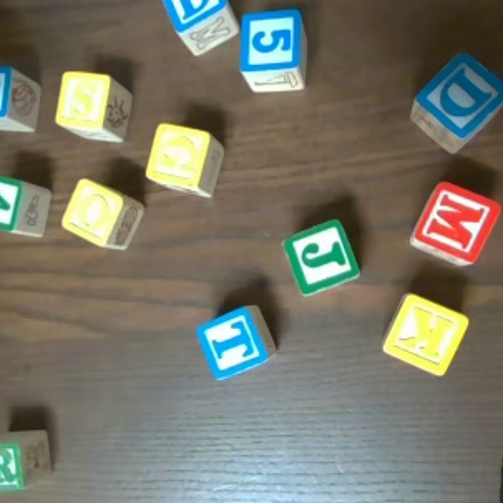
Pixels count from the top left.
### Could you tell me whether the green-framed cube at column 321, row 258 would fit into a gap 7 centimeters wide? Write 1 for yes and 0 for no.
1

### Determine the physical width of the yellow-faced block at column 429, row 326.
3.0 centimeters.

### Estimate the distance that separates the green-framed cube at column 321, row 258 and the yellow-faced block at column 429, row 326.
5.9 centimeters.

